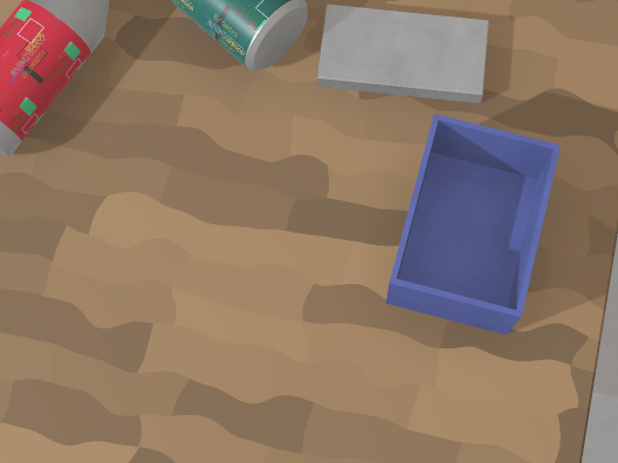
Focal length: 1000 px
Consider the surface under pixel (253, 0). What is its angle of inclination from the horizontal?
3 deg
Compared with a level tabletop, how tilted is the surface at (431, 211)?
0 deg
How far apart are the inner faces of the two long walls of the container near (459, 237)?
3 inches
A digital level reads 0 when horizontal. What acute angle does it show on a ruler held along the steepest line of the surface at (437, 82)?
1 deg
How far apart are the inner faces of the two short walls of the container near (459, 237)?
5 inches
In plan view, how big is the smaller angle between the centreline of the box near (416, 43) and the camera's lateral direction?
7 deg
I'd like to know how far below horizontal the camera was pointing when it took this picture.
74 deg
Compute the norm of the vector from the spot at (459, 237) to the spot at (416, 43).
6 inches
